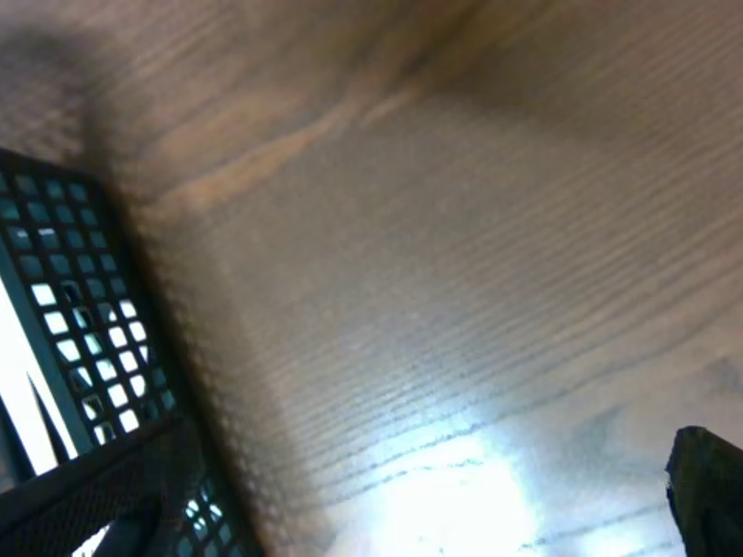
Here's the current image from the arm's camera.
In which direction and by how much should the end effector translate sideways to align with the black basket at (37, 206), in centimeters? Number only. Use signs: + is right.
-17.0

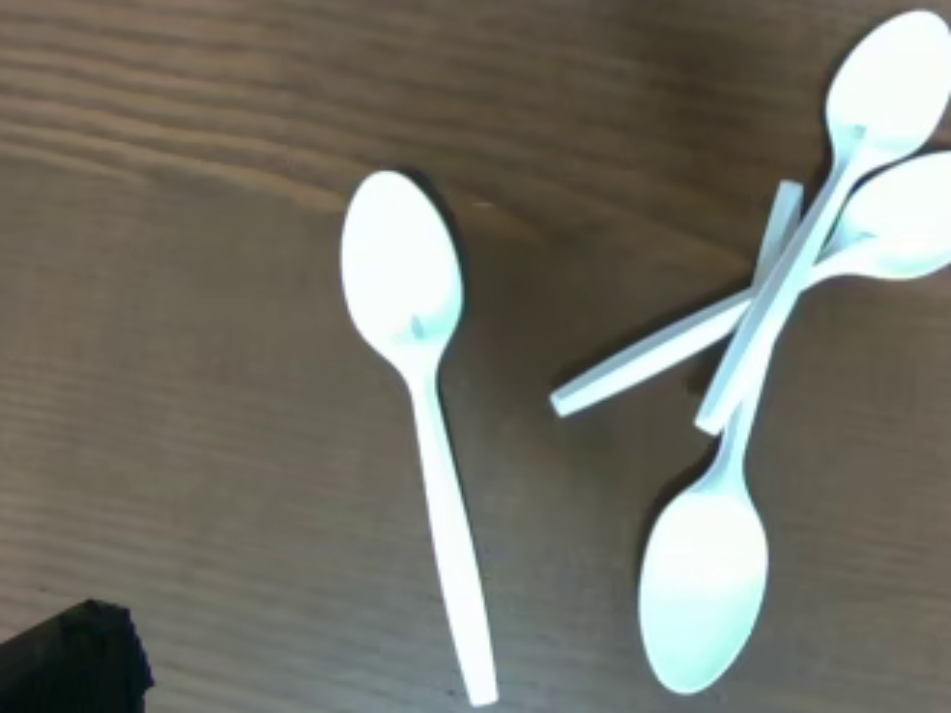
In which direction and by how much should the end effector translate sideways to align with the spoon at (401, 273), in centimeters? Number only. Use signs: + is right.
-5.4

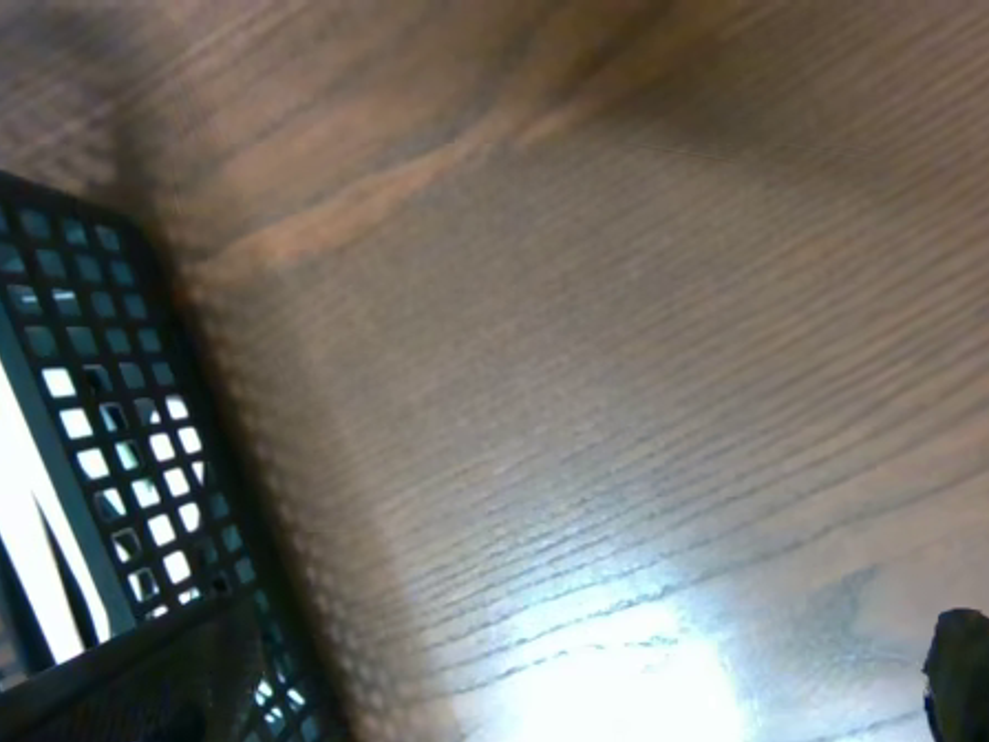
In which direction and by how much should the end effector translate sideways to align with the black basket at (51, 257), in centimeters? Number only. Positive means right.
-16.2

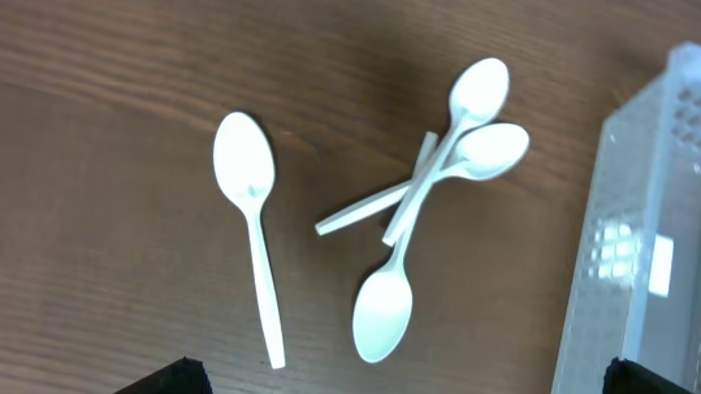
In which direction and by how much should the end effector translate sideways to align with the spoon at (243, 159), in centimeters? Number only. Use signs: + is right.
-10.3

